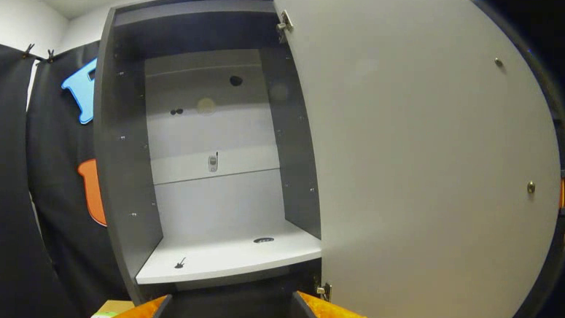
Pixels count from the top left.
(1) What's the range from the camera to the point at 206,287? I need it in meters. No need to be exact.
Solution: 0.53m
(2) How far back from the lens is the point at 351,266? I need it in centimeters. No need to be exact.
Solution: 30cm
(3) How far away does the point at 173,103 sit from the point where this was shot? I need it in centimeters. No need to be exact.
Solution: 56cm
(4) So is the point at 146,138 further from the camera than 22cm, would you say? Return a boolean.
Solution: True
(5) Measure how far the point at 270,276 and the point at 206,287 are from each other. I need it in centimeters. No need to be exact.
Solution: 19cm
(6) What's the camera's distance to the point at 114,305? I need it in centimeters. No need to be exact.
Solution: 53cm
